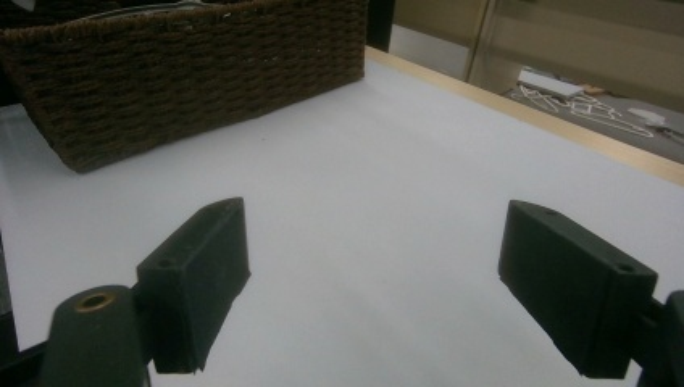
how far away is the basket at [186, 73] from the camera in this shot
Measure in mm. Depth: 340 millimeters.
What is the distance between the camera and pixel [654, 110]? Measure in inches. 79.3 inches.
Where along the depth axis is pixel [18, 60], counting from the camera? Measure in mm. Roughly 260 millimeters from the viewpoint.
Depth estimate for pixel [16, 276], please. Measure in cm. I'd estimate 23.5 centimeters.
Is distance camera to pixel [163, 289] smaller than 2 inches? no
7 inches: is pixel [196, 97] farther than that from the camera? yes
